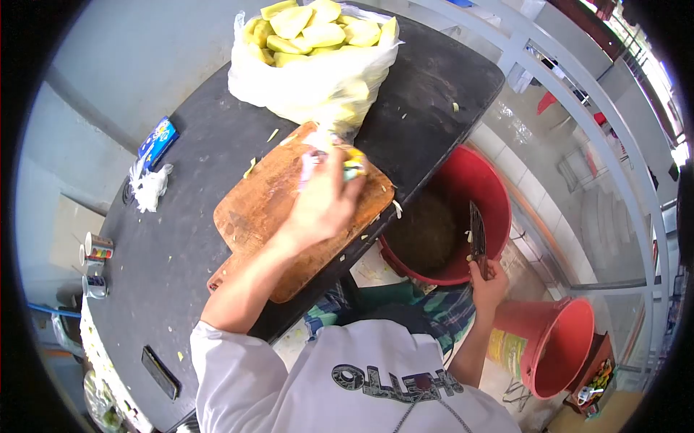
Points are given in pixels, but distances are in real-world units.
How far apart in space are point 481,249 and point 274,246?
15.72 inches

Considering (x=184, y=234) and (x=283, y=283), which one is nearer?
(x=283, y=283)

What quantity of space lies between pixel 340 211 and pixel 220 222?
0.263m

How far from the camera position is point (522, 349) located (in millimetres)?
567

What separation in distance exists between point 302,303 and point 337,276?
0.273 feet

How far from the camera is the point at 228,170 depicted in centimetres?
43.3

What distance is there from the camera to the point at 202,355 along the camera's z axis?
18.4 cm

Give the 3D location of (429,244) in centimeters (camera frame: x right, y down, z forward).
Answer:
(33.0, 13.5, 96.1)

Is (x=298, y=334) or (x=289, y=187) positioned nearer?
(x=289, y=187)

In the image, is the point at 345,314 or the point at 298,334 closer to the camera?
the point at 345,314

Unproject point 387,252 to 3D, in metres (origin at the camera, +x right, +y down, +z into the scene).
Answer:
(0.082, 0.100, 0.583)

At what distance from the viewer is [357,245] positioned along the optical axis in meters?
0.381

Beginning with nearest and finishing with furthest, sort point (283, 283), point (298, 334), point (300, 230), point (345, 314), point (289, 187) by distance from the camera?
1. point (300, 230)
2. point (283, 283)
3. point (289, 187)
4. point (345, 314)
5. point (298, 334)

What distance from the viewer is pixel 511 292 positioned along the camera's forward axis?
3.448 ft

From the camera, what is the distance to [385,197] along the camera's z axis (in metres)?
0.372

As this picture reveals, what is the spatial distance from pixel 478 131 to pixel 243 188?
1285mm

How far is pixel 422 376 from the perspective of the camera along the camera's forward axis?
23.3 centimetres

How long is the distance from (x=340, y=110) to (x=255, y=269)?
30.6 cm

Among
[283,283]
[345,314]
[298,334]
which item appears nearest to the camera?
[283,283]

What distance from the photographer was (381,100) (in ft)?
1.494

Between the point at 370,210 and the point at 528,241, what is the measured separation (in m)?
1.157

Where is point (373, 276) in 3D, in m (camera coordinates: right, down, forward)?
(0.084, 0.304, 1.054)

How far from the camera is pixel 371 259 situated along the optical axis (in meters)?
1.079
